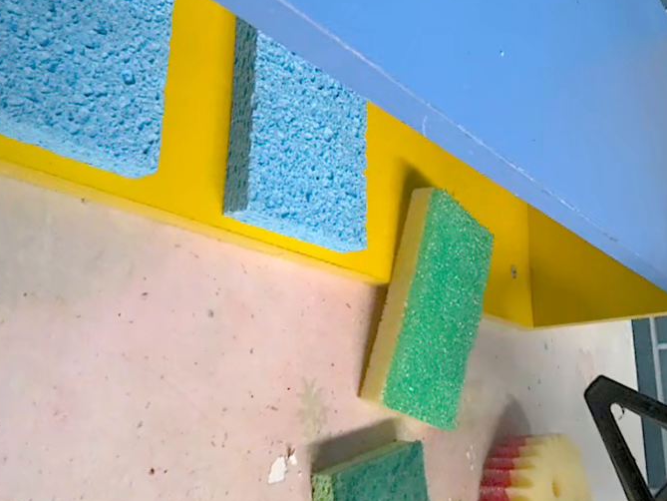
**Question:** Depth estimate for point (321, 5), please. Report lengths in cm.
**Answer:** 15.3 cm

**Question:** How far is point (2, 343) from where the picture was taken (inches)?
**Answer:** 9.5 in

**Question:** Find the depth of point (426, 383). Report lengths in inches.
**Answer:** 14.2 in

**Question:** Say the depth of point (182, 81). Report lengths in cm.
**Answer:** 29.1 cm

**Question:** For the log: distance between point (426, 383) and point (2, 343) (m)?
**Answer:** 0.200 m

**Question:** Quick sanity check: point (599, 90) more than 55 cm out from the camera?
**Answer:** no

